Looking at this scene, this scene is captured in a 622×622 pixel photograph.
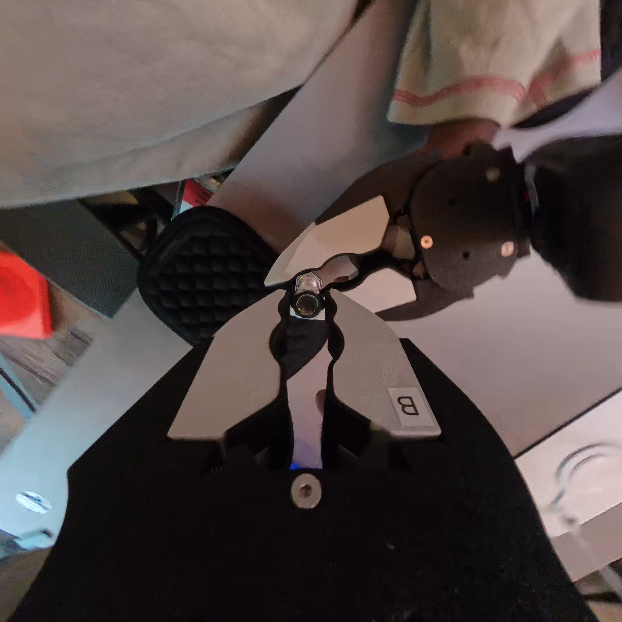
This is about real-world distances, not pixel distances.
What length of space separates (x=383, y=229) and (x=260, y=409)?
121mm

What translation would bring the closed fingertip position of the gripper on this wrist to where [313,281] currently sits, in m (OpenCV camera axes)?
(0.003, -0.009, 0.017)

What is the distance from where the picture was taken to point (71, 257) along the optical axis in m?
0.28

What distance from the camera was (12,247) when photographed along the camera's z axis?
11.06 inches

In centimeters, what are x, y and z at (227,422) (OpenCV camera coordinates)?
(-2.1, 2.8, 6.6)

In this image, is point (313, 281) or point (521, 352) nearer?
point (313, 281)

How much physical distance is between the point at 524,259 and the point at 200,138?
0.32 meters

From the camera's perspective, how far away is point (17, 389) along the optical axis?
108.3 centimetres

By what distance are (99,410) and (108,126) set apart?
0.999ft

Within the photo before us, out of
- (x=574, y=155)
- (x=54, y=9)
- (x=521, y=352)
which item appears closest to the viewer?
(x=574, y=155)

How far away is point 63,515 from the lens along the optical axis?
35.4cm

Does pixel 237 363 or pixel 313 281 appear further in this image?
pixel 313 281

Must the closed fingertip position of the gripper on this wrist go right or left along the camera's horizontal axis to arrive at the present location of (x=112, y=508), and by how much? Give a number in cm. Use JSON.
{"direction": "left", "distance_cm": 3.7}

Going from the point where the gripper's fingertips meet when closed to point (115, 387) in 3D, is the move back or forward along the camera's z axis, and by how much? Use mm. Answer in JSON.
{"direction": "forward", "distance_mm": 151}

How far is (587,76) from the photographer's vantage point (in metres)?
0.18

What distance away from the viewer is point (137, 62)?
124 mm

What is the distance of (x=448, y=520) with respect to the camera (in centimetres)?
4.6

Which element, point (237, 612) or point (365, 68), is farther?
point (365, 68)

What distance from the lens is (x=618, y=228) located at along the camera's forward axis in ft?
0.21

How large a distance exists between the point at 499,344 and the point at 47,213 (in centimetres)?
50.1

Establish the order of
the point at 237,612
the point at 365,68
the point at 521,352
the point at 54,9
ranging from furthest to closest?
the point at 521,352 → the point at 365,68 → the point at 54,9 → the point at 237,612

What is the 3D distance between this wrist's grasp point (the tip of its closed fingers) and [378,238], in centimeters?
5.3

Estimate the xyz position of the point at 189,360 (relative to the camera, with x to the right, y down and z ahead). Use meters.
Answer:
(-0.039, 0.016, 0.084)

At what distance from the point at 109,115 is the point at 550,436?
1.681 feet

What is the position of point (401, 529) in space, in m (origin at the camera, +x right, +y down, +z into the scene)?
(0.016, 0.038, 0.045)

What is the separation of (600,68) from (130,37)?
0.30 metres

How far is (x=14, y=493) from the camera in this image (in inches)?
13.40
